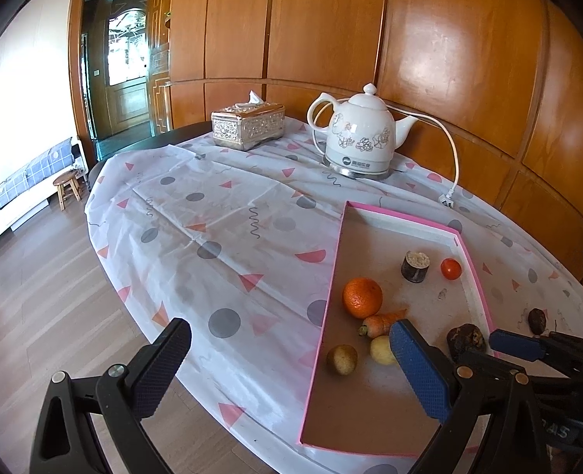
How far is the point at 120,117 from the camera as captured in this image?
2869 millimetres

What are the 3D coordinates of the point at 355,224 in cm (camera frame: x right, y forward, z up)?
(9.2, 33.1, 1.8)

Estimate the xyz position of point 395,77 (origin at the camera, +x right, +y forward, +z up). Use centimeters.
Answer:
(24.7, 44.0, 38.6)

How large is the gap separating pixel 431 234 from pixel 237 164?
1.280 ft

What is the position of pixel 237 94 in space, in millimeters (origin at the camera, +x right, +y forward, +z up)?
(-203, 773, 543)

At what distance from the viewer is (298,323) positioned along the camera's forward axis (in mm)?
212

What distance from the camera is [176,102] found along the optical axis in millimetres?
1061

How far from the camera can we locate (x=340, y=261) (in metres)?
0.275

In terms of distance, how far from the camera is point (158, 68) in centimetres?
161.9

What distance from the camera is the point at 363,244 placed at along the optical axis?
0.301m

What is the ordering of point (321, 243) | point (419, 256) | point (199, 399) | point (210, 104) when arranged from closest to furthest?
point (199, 399) → point (419, 256) → point (321, 243) → point (210, 104)

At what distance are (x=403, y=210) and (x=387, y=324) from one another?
0.232 m

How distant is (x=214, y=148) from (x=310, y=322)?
492mm

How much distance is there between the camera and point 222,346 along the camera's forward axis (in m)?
0.190

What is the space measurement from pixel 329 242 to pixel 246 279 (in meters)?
0.118

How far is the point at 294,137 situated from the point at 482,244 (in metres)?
0.529

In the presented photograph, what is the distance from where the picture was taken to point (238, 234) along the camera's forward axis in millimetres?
306

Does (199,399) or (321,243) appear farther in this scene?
(321,243)

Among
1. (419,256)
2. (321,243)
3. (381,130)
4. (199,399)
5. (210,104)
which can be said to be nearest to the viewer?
(199,399)

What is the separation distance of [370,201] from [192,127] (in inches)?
26.85

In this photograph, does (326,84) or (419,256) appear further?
(326,84)

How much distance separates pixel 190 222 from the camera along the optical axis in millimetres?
318

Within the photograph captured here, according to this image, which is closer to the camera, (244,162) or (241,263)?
(241,263)
